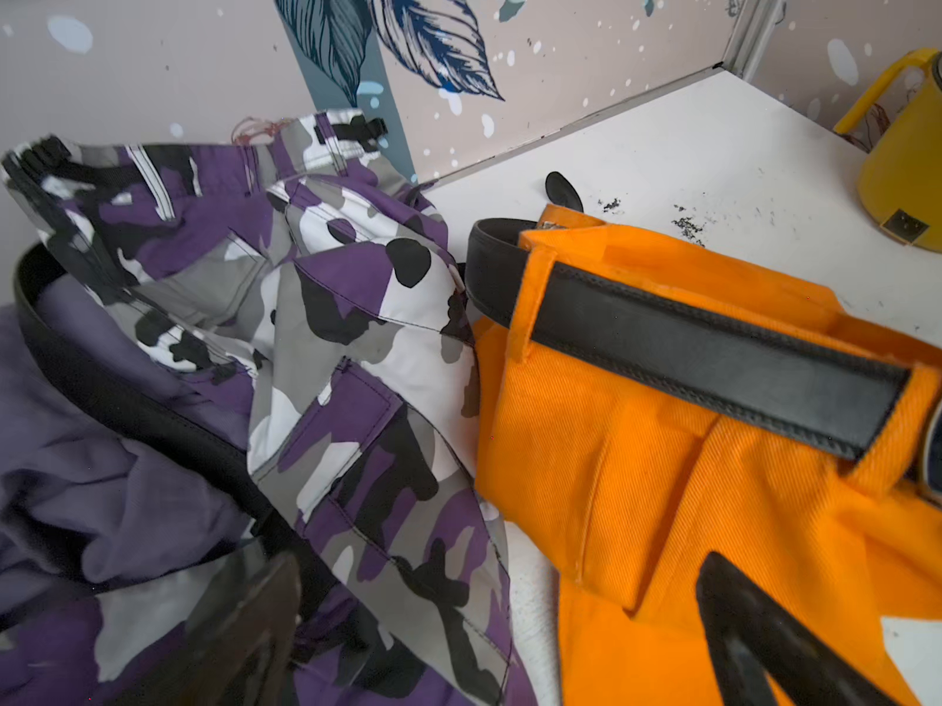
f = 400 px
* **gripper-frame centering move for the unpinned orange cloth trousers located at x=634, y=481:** 2.5 inches to the right, 1.8 inches down
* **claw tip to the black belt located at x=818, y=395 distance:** 5.0 inches
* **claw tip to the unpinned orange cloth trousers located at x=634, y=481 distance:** 4.3 inches
